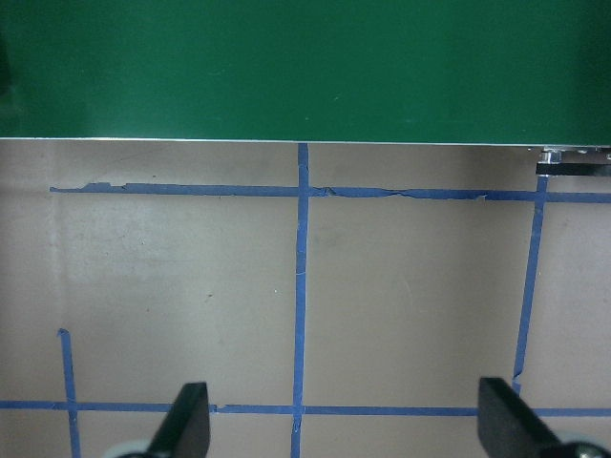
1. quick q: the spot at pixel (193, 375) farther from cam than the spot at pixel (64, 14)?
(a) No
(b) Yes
(b)
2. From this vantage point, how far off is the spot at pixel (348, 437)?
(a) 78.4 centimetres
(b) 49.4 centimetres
(b)
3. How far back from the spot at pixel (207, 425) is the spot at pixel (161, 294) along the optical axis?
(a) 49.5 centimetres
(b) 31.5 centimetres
(b)
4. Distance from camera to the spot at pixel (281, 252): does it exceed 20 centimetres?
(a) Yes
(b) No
(a)
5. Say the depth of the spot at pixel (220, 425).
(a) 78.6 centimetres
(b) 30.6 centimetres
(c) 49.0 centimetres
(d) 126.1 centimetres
(c)
